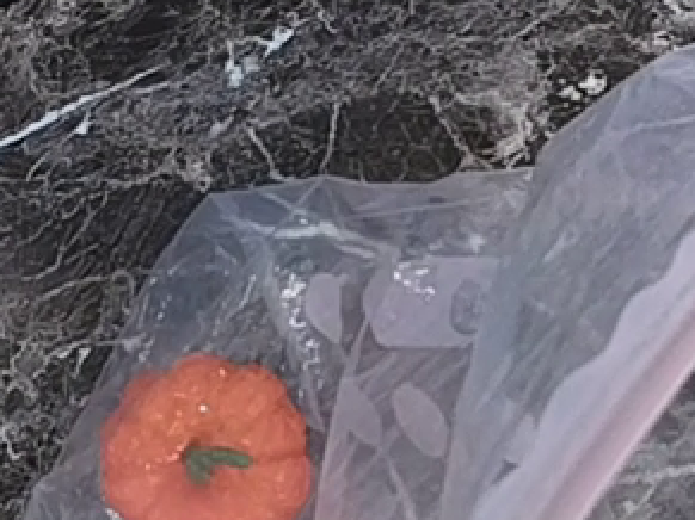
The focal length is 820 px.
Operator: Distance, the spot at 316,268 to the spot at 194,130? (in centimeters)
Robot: 9.2 cm
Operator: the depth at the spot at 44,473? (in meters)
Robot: 0.322 m
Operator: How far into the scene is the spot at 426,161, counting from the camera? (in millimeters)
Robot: 375 mm
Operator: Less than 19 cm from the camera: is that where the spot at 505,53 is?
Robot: no
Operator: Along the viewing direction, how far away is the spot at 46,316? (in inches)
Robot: 13.6 in
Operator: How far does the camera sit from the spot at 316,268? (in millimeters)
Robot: 352 mm
